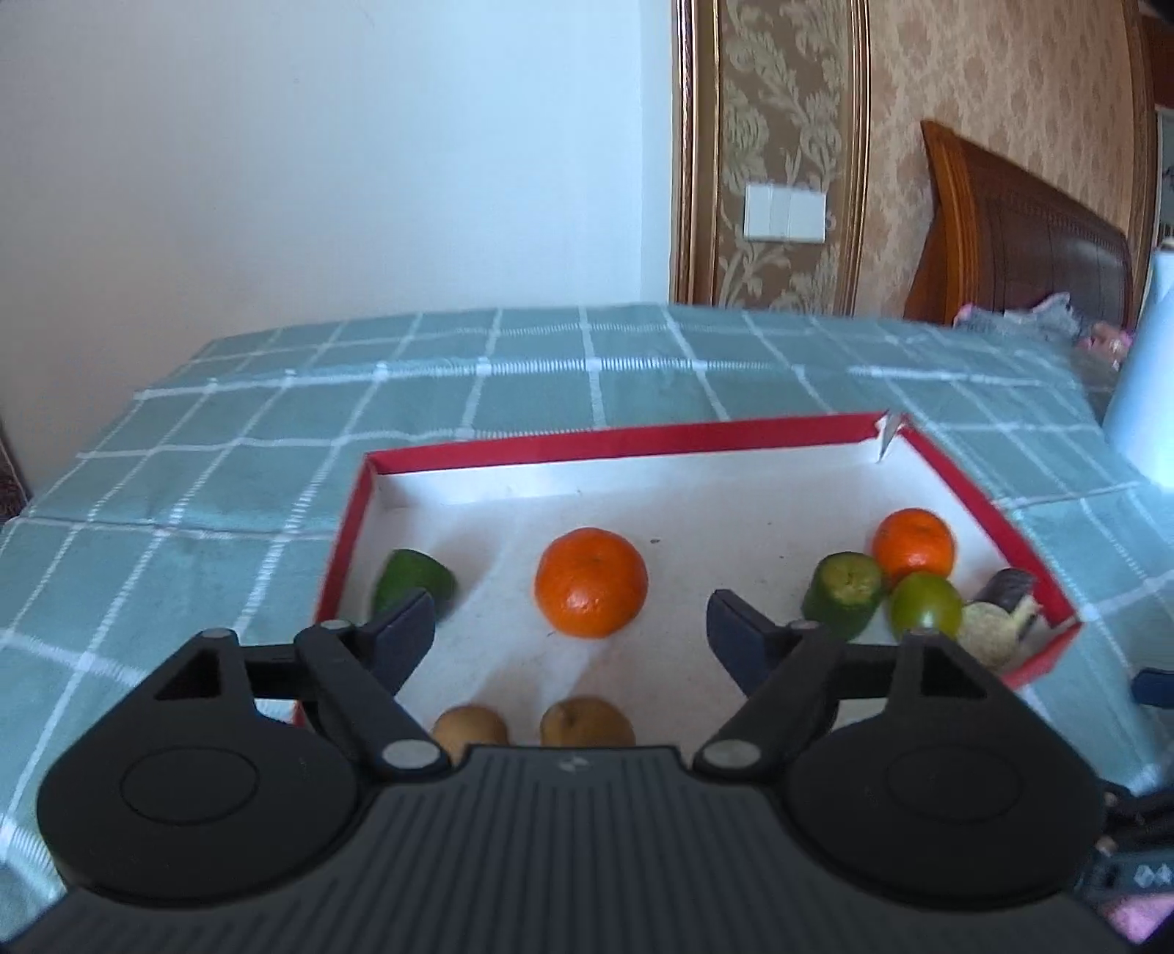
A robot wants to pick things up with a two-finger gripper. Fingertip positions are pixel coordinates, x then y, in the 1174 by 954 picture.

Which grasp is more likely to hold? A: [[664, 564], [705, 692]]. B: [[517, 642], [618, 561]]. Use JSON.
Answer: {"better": "B", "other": "misses"}

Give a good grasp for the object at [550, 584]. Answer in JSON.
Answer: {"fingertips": [[501, 625], [652, 570]]}

